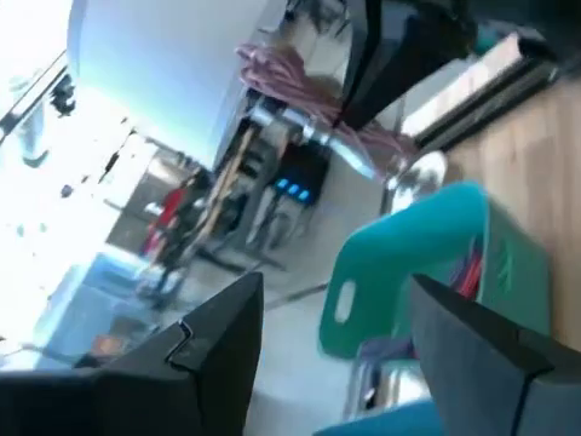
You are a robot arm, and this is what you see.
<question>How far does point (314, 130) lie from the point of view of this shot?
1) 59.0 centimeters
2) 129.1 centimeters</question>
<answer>1) 59.0 centimeters</answer>
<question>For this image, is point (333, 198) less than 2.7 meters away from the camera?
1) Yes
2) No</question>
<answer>2) No</answer>
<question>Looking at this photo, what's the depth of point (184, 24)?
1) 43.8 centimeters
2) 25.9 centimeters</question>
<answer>1) 43.8 centimeters</answer>
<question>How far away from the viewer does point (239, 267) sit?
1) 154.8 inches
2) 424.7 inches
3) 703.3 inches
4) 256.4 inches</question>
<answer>1) 154.8 inches</answer>
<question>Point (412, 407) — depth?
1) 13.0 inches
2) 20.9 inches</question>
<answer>1) 13.0 inches</answer>
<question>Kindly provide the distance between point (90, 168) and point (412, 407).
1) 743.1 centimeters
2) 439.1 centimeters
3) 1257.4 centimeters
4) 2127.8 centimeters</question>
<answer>2) 439.1 centimeters</answer>
